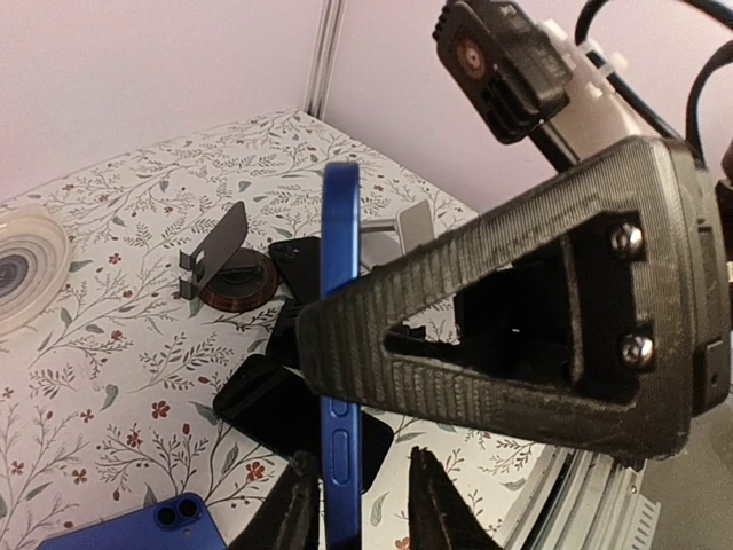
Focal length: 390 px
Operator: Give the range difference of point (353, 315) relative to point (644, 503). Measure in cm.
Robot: -22.3cm
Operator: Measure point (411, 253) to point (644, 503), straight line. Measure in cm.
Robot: 44.8cm
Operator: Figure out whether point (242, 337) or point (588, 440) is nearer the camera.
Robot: Point (588, 440)
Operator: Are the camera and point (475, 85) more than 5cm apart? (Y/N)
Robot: Y
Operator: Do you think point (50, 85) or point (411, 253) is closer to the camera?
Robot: Point (411, 253)
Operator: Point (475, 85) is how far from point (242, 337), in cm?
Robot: 31.1cm
